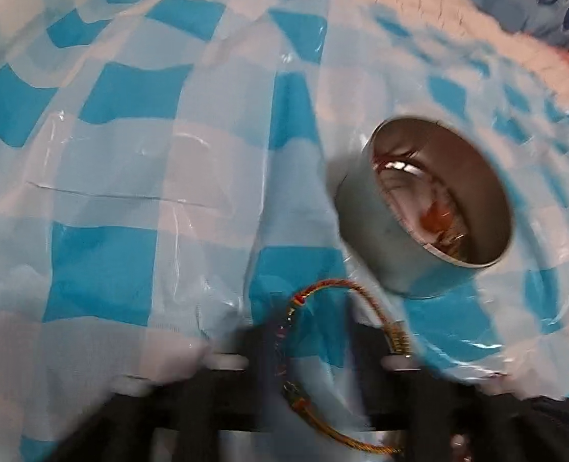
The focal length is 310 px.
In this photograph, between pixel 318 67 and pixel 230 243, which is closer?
pixel 230 243

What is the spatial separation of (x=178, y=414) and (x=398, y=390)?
0.191ft

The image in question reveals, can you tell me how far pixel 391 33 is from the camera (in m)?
0.36

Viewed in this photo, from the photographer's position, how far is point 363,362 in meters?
0.09

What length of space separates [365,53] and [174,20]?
6.20 inches

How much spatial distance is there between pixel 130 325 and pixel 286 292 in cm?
7.1

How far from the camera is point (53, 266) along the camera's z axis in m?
0.12

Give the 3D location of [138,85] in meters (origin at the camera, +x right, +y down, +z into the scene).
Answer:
(-0.079, -0.076, 0.141)

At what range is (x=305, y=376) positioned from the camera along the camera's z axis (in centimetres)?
12.4

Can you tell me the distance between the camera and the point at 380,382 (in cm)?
7.9

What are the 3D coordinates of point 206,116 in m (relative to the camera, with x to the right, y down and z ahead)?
(-0.039, -0.056, 0.144)

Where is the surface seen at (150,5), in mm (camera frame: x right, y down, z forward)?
(-113, -180, 189)

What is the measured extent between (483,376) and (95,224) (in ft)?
0.71

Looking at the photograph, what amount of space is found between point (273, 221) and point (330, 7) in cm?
22.0

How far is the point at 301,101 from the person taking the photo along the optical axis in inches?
6.83

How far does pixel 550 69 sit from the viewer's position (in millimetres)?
579

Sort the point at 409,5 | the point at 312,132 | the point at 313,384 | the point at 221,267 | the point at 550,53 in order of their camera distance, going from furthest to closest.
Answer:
the point at 550,53 > the point at 409,5 > the point at 312,132 > the point at 221,267 > the point at 313,384

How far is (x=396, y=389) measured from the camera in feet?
0.25

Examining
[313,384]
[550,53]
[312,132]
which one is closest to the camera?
[313,384]

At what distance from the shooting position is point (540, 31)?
25.99 inches

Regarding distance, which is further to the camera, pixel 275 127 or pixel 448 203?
pixel 448 203

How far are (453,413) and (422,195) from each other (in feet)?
0.52

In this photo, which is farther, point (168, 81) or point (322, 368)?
point (168, 81)
